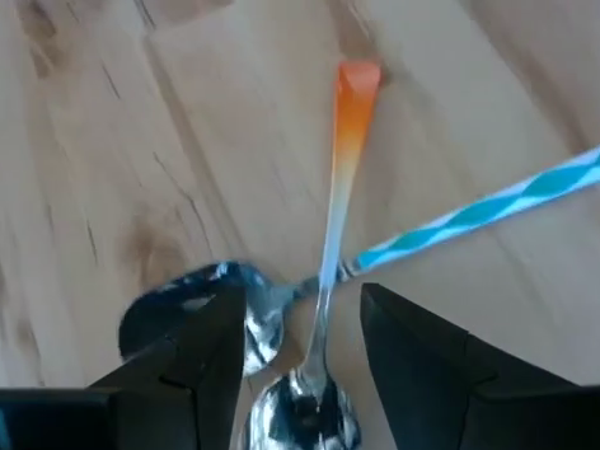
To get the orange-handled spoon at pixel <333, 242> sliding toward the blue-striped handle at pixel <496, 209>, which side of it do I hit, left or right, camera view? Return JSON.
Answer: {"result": "left"}
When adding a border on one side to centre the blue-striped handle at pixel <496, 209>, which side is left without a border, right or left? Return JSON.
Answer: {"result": "left"}
